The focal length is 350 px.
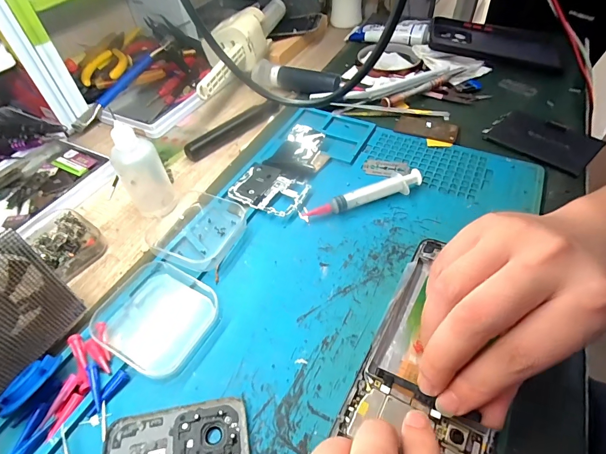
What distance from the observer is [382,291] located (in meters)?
0.245

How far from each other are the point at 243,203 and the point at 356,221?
97 millimetres

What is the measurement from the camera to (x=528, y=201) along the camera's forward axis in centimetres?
28.7

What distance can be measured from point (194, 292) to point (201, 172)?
14.4 cm

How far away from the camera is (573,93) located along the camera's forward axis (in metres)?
0.387

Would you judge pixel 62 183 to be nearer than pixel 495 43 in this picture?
Yes

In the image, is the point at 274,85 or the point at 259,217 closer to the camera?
the point at 259,217

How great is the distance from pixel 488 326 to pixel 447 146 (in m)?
0.227

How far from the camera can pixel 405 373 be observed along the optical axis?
204 millimetres

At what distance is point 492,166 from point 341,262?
17.5 centimetres

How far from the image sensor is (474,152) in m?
0.332

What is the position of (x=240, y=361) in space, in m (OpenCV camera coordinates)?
(-0.039, 0.083, 0.217)

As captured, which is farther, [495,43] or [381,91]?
[495,43]

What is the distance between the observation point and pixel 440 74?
16.21 inches

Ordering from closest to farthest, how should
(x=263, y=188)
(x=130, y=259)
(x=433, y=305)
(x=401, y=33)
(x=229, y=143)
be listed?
(x=433, y=305), (x=130, y=259), (x=263, y=188), (x=229, y=143), (x=401, y=33)

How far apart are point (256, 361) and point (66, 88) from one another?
13.94 inches

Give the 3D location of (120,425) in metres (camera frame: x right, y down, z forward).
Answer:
(-0.097, 0.105, 0.187)

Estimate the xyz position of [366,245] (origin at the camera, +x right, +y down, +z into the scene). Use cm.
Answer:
(4.9, 1.4, 27.2)

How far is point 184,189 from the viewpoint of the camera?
1.091 feet

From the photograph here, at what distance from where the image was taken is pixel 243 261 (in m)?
0.267

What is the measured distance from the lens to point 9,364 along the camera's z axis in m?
0.203

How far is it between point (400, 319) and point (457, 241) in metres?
0.063

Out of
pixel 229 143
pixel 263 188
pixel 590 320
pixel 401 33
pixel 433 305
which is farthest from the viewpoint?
pixel 401 33
